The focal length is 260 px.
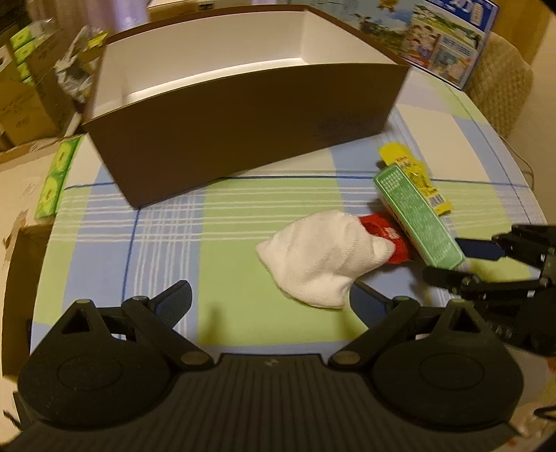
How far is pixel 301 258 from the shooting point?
19.9 centimetres

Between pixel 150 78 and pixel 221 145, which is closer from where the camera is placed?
pixel 221 145

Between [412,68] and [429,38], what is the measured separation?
3.95 inches

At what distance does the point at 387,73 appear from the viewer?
0.232 metres

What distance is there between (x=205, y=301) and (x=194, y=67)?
1.210 ft

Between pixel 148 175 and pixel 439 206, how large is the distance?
12.68 inches

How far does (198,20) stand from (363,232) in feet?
1.243

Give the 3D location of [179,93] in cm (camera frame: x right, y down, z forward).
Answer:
(-6.8, -9.4, 16.6)

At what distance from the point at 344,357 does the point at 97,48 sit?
3.444ft

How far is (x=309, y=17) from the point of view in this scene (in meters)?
0.347

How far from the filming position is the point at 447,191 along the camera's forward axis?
0.958ft

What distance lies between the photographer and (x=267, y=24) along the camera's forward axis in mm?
347

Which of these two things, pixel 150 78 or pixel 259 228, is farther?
pixel 150 78

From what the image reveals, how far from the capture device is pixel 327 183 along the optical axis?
0.283m

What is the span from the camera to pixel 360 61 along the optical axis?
304 millimetres

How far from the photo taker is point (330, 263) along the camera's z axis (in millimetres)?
190

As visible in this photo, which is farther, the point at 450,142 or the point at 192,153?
the point at 450,142

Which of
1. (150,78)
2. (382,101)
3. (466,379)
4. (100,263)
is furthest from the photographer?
(150,78)

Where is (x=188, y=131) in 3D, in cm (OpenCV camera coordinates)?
(-7.0, -7.5, 20.0)

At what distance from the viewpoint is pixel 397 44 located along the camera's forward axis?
0.432 m

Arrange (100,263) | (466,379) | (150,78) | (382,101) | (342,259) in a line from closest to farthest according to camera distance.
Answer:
1. (466,379)
2. (342,259)
3. (100,263)
4. (382,101)
5. (150,78)

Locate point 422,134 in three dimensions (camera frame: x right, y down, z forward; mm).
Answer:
(242, -139, 349)

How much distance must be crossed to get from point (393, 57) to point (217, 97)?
231 millimetres
